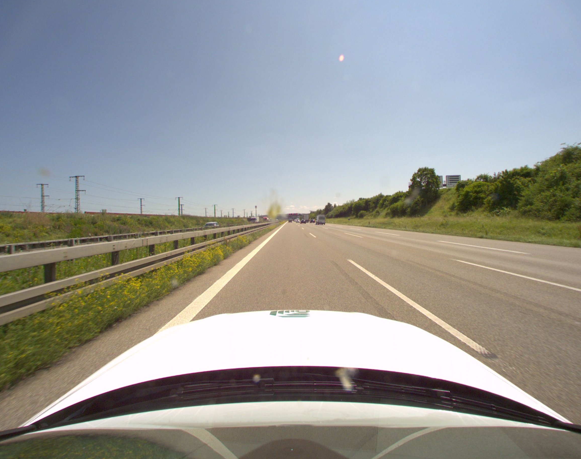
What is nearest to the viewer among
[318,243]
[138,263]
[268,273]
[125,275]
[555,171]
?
[125,275]

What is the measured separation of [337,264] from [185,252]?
4.78 m

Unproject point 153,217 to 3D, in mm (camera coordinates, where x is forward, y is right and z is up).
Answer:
(51649, -29388, 2518)

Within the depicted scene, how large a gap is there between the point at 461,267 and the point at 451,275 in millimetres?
1299

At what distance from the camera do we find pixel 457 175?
6931cm

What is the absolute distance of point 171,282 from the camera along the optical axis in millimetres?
5198

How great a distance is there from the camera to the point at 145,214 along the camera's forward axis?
52.6 m

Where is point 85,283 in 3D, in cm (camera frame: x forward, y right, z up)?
(381, -320, -82)

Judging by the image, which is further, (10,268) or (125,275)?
(125,275)

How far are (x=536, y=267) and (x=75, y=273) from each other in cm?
1151

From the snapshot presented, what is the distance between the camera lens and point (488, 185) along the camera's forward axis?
34.4 meters

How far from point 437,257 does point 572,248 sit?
26.3 ft

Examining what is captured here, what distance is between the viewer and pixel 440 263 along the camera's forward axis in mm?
8264

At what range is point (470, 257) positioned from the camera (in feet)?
30.8

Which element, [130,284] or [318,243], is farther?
[318,243]

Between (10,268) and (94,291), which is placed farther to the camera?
(94,291)

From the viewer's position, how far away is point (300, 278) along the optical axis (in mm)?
6462

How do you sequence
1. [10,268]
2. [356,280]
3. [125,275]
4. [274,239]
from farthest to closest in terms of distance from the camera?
[274,239], [356,280], [125,275], [10,268]

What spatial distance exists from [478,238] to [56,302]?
2173 centimetres

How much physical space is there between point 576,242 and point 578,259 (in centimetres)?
559

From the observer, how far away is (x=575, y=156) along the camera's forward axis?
74.4 ft

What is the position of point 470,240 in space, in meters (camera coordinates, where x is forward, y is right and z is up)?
(16.39, 11.80, -0.68)

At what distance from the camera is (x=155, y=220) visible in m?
50.6
